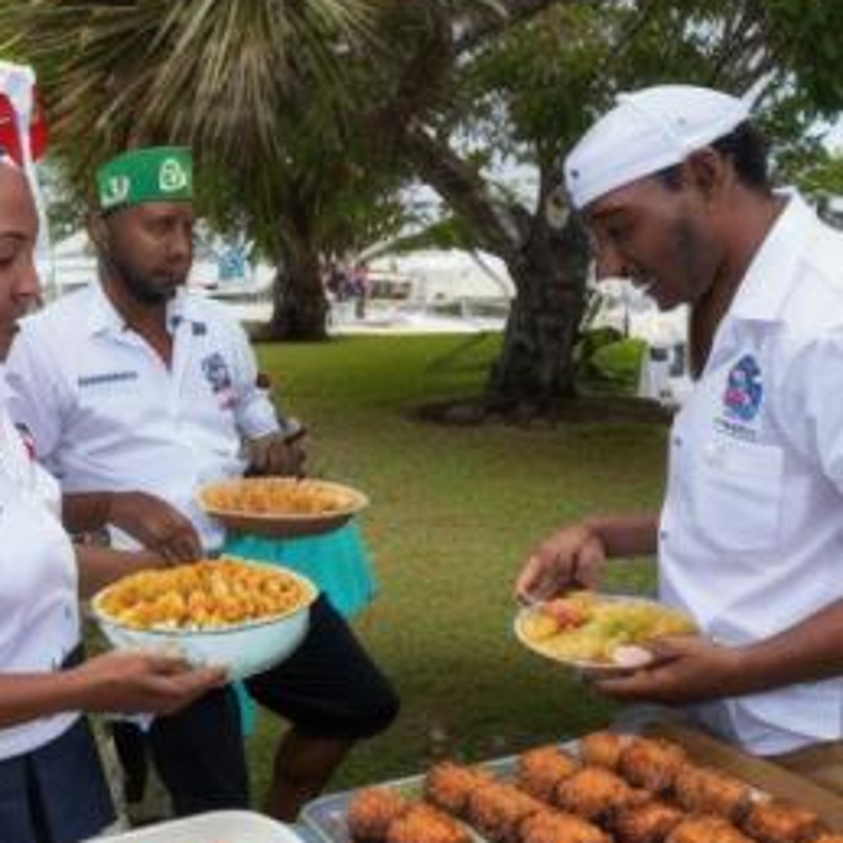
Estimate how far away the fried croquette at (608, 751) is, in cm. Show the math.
Edge pixels: (579, 743), (629, 743)
Actual size ≈ 8.2 cm
Apparent size = 629 − 579 = 50 px
Focal length ≈ 1220 px
Depth = focal length × actual size ÷ apparent size = 1220 × 8.2 ÷ 50 = 200.1 cm
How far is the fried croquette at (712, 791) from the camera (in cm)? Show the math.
Edge pixels: (675, 779), (750, 804)
Actual size ≈ 12.1 cm
Apparent size = √((750 − 675)² + (804 − 779)²) = 79 px
Depth = focal length × actual size ÷ apparent size = 1220 × 12.1 ÷ 79 = 186.9 cm
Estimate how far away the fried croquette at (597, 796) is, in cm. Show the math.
Edge pixels: (563, 778), (629, 808)
Actual size ≈ 11.0 cm
Apparent size = √((629 − 563)² + (808 − 778)²) = 72 px
Depth = focal length × actual size ÷ apparent size = 1220 × 11.0 ÷ 72 = 186.4 cm
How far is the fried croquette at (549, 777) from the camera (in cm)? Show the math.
Edge pixels: (524, 753), (569, 778)
Actual size ≈ 8.3 cm
Apparent size = √((569 − 524)² + (778 − 753)²) = 51 px
Depth = focal length × actual size ÷ apparent size = 1220 × 8.3 ÷ 51 = 198.5 cm
